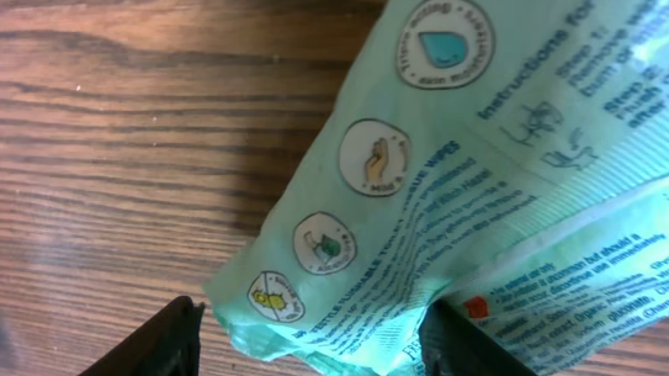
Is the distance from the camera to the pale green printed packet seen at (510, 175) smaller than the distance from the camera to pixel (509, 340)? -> yep
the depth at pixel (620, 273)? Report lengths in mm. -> 76 millimetres
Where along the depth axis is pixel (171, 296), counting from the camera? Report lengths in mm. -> 131 millimetres
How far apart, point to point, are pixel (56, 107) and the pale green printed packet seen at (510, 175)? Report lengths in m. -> 0.118 metres
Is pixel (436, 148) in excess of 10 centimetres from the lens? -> nope
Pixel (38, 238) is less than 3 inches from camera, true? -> nope
